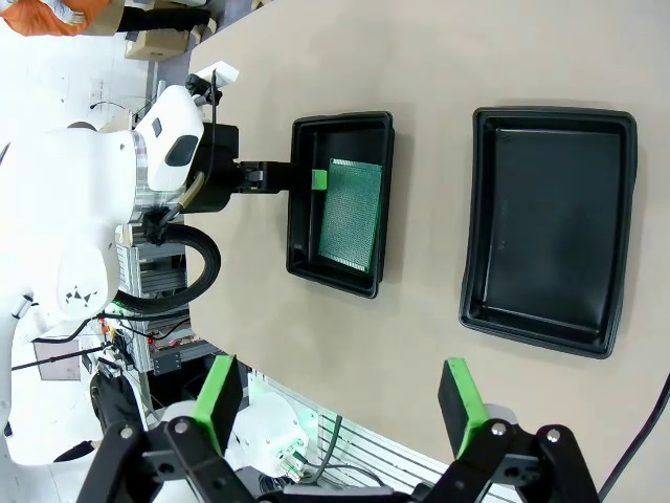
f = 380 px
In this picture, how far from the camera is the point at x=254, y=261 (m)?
Approx. 0.564 meters.

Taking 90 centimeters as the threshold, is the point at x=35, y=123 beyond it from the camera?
Yes.

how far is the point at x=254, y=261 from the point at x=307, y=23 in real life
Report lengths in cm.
Approx. 35.6 centimeters.

